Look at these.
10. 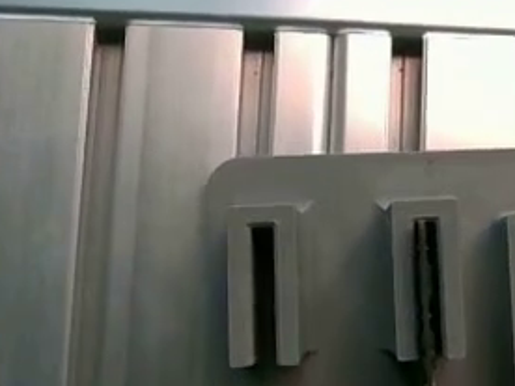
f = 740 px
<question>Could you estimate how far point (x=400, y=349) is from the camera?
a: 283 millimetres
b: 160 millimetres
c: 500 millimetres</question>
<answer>b: 160 millimetres</answer>
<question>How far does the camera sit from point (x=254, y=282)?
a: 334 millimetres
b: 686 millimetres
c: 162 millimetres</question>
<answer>c: 162 millimetres</answer>
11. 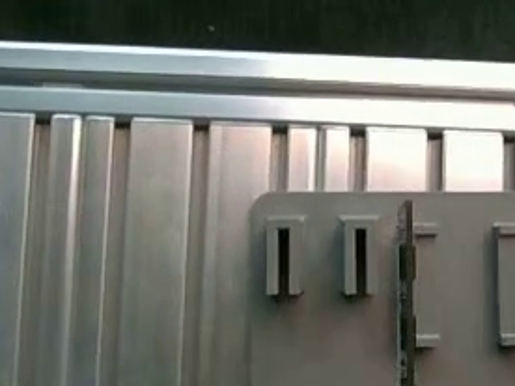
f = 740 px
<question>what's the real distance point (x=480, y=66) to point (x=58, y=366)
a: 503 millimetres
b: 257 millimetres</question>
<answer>b: 257 millimetres</answer>
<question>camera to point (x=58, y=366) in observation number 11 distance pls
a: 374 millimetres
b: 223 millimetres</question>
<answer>a: 374 millimetres</answer>
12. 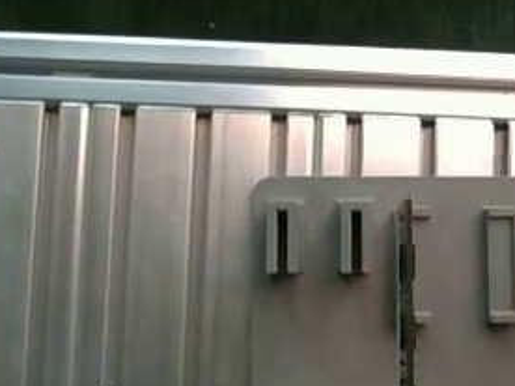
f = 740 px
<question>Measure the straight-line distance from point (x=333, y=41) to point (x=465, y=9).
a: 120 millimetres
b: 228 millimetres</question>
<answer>b: 228 millimetres</answer>
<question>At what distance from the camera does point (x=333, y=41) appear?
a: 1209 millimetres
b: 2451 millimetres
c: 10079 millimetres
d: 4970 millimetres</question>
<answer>a: 1209 millimetres</answer>
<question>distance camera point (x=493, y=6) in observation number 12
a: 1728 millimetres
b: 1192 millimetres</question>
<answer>b: 1192 millimetres</answer>
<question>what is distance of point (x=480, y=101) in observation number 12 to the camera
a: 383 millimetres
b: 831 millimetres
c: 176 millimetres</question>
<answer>a: 383 millimetres</answer>
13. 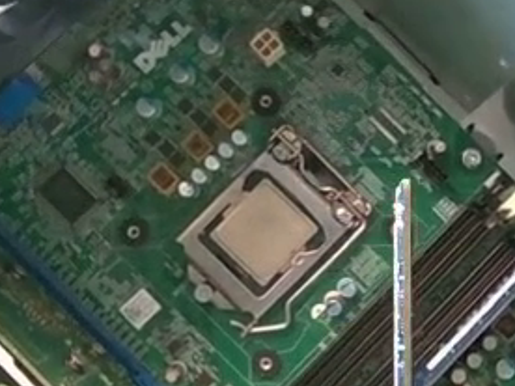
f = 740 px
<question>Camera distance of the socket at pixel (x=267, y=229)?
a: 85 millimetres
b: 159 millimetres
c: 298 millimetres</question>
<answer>c: 298 millimetres</answer>
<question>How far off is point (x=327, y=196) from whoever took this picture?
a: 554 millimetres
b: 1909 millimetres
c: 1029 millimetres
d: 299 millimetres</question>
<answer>d: 299 millimetres</answer>
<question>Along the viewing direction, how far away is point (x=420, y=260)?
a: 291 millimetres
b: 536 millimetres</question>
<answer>a: 291 millimetres</answer>
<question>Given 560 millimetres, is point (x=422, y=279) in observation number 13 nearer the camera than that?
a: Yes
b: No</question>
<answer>a: Yes</answer>
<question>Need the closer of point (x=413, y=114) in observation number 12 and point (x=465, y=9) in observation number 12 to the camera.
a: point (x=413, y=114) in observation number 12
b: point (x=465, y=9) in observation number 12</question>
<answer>a: point (x=413, y=114) in observation number 12</answer>
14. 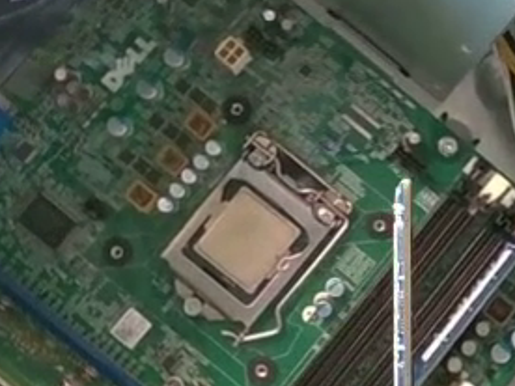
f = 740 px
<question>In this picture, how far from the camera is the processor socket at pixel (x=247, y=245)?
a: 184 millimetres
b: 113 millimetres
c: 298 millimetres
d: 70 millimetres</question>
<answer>c: 298 millimetres</answer>
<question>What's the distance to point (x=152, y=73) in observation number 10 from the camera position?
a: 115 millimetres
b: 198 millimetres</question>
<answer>b: 198 millimetres</answer>
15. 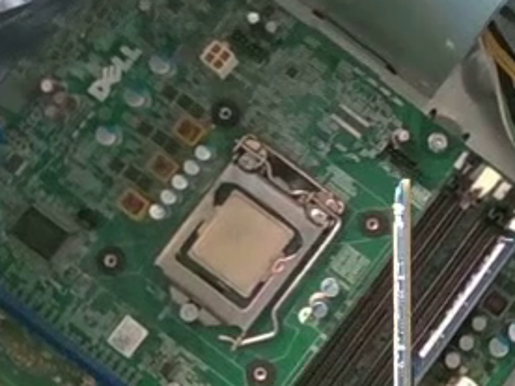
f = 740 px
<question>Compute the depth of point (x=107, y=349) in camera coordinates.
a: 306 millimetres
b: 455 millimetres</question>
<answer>a: 306 millimetres</answer>
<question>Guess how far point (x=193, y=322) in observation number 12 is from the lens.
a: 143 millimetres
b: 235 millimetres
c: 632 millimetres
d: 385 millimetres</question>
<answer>d: 385 millimetres</answer>
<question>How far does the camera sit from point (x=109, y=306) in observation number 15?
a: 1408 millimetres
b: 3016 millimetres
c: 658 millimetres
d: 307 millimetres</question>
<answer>d: 307 millimetres</answer>
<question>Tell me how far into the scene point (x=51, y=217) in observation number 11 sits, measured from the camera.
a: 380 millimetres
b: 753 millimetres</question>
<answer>a: 380 millimetres</answer>
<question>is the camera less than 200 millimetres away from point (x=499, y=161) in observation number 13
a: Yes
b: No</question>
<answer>b: No</answer>
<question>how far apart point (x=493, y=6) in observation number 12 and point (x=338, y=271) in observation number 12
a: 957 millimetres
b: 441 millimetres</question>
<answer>a: 957 millimetres</answer>
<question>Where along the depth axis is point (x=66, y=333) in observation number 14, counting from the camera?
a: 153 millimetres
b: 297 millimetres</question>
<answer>b: 297 millimetres</answer>
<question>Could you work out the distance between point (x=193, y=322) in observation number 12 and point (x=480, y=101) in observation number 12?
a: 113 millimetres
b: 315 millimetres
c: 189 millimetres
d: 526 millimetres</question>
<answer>c: 189 millimetres</answer>
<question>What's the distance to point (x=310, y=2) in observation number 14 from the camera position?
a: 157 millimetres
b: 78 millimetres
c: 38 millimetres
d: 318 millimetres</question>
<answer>d: 318 millimetres</answer>
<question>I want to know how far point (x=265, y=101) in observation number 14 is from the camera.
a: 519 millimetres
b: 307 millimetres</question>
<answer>b: 307 millimetres</answer>
